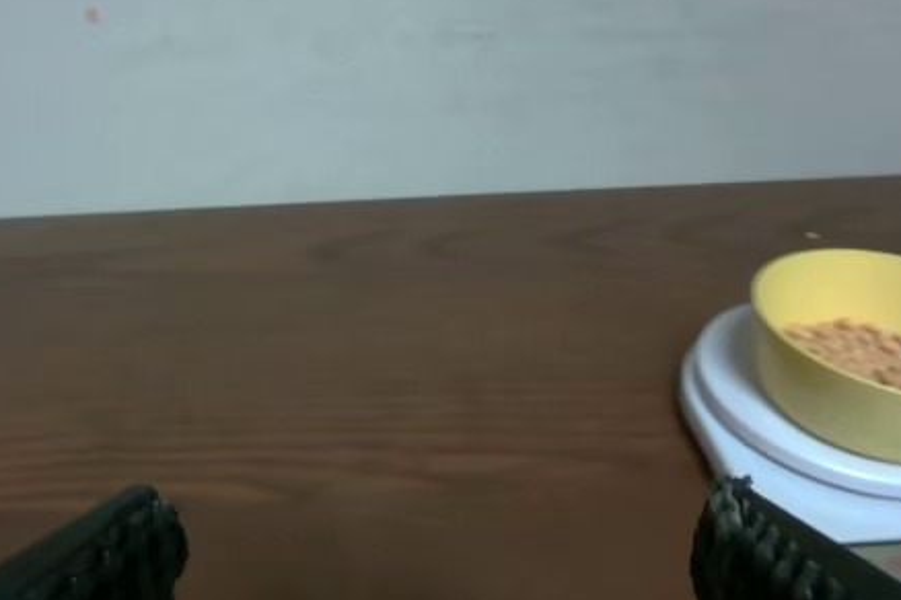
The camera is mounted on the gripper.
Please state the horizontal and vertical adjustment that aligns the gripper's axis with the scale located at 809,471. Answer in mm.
right: 158, down: 123

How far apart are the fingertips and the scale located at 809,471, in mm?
251

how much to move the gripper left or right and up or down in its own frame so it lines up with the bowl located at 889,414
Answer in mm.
right: 174, down: 84

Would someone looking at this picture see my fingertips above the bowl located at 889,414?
no

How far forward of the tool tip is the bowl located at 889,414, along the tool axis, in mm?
140

